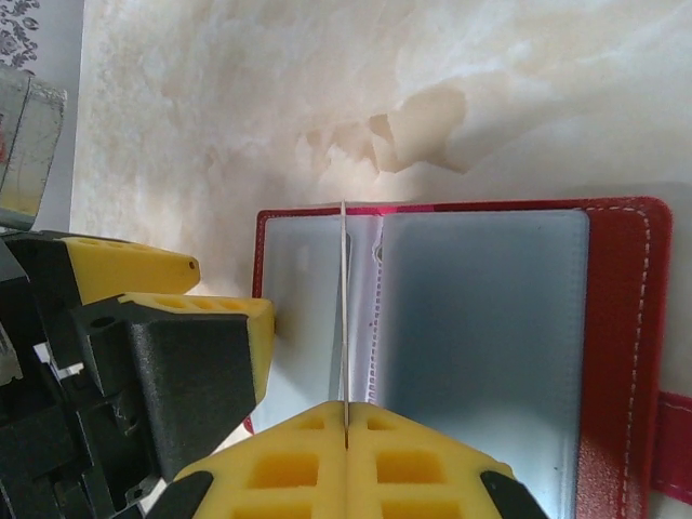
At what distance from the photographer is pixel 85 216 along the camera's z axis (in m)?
0.464

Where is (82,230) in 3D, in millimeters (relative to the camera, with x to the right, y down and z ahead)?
(-295, -37, 472)

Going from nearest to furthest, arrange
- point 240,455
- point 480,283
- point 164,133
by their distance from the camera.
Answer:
point 240,455 → point 480,283 → point 164,133

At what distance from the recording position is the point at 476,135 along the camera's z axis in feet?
0.404

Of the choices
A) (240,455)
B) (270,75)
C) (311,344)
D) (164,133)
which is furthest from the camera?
(164,133)

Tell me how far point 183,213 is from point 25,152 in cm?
15.7

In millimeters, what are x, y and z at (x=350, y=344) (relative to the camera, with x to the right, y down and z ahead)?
(2, 28, 149)

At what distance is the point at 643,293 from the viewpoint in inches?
3.51

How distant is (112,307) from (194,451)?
2.07 inches

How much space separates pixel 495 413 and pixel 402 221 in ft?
0.196

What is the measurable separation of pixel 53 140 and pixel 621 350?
0.509 feet

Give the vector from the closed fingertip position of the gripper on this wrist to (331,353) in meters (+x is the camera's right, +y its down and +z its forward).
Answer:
(-0.006, -0.002, 0.068)

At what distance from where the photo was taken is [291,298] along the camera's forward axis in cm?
18.2

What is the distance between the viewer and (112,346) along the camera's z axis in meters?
0.115

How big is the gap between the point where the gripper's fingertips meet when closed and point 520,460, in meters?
0.046

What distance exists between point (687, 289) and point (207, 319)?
0.121 m

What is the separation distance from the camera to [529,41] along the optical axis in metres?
0.112

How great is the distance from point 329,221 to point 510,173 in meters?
0.070

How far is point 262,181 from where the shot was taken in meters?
0.206

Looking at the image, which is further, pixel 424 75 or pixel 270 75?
pixel 270 75

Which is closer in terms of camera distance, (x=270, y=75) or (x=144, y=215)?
(x=270, y=75)

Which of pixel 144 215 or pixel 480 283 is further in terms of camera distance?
pixel 144 215

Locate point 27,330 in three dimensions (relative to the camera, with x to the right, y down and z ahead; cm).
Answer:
(-10.4, 2.2, 13.7)

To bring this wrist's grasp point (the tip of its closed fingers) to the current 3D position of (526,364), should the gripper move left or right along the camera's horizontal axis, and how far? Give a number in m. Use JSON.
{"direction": "right", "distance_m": 0.043}

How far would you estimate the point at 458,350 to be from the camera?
0.115 m

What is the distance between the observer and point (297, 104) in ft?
0.609

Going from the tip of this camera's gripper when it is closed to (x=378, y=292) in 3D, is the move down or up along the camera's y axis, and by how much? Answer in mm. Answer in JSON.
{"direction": "up", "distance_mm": 26}
